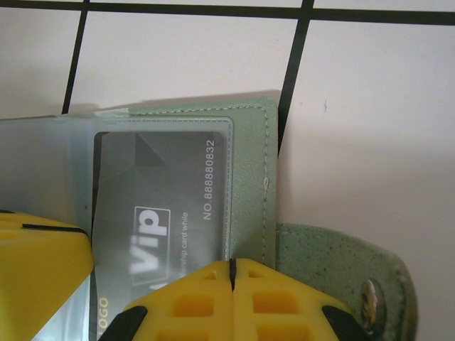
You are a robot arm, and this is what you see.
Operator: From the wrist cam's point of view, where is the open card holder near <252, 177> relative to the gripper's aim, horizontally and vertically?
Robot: The move is 0.006 metres to the right and 0.030 metres up.
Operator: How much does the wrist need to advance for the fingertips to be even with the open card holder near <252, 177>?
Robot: 0.014 metres along the approach axis.
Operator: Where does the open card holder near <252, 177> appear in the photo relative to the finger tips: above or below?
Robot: In the photo, the open card holder near <252, 177> is above the finger tips.
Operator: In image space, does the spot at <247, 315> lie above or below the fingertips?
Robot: The spot at <247, 315> appears below the fingertips in the picture.
